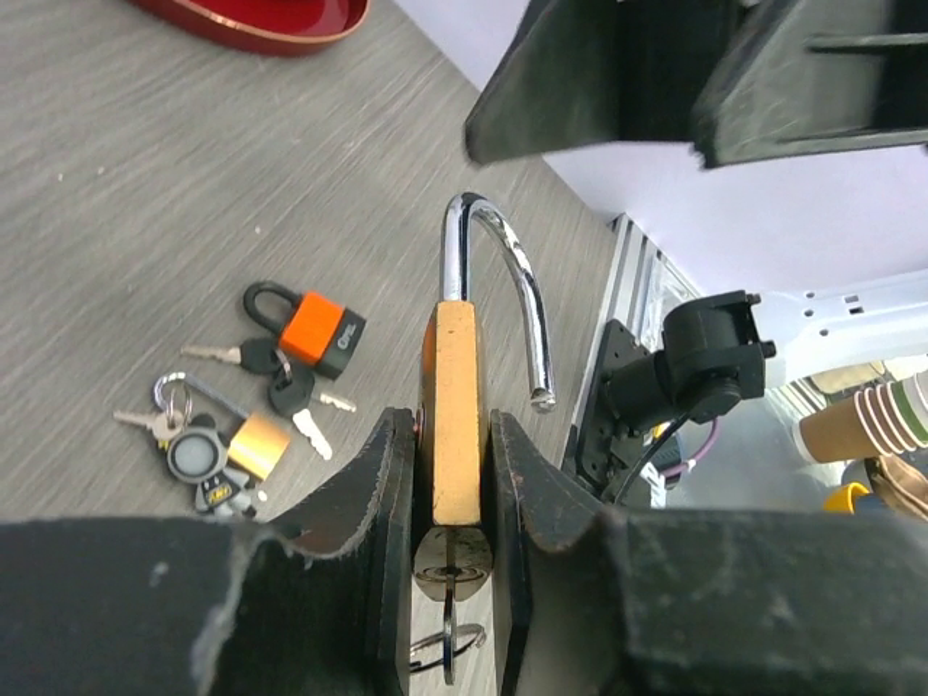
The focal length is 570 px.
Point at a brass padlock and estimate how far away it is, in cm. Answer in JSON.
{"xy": [453, 561], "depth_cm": 11.2}
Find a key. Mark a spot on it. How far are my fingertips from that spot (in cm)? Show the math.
Where the fingertips would meet: pixel (452, 420), depth ~ 14.9 cm
Key: pixel (255, 354), depth ~ 32.7 cm
Ahead = object depth - fingertip depth = 32.7 - 14.9 = 17.8 cm
Right of the fingertips ~ -11.7 cm
Down from the fingertips ~ -1.6 cm
Straight-line distance = sqrt(ahead**2 + right**2 + down**2) = sqrt(17.8**2 + (-11.7)**2 + (-1.6)**2) = 21.4 cm
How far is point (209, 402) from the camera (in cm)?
30.3
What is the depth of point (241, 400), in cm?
31.6
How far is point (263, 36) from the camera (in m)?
0.41
